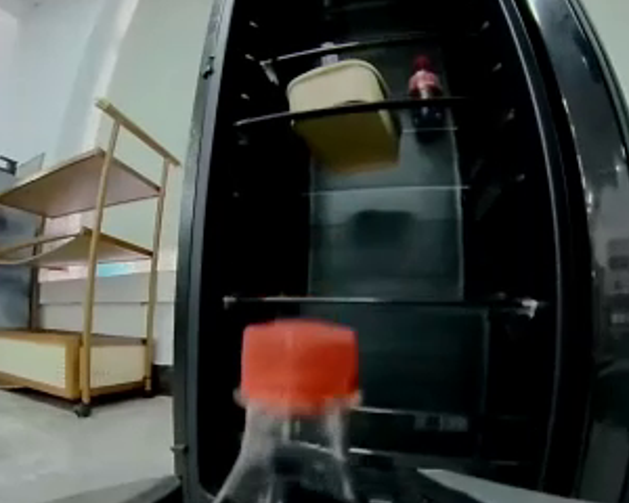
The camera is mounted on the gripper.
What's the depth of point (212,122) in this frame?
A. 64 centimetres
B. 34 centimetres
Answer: B
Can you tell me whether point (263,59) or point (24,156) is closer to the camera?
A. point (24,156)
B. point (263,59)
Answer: B
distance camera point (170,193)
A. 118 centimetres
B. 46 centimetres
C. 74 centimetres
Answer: A
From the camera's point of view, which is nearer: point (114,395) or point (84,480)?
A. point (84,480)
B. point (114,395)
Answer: A
